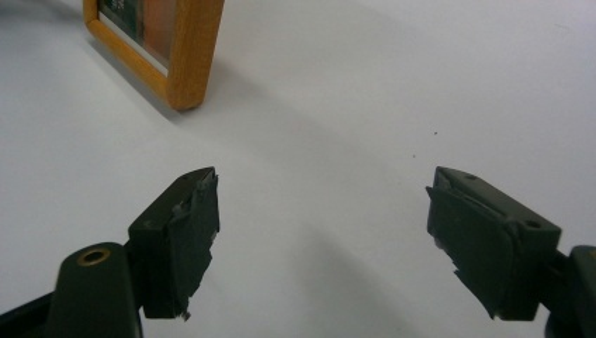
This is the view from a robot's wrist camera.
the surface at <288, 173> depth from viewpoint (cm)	17.5
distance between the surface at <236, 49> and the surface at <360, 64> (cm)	9.6
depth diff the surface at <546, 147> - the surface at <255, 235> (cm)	4.3
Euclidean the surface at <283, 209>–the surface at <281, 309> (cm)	4.9
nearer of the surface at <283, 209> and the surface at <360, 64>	surface at <283, 209>
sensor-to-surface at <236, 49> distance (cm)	23.6
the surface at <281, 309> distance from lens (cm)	13.6
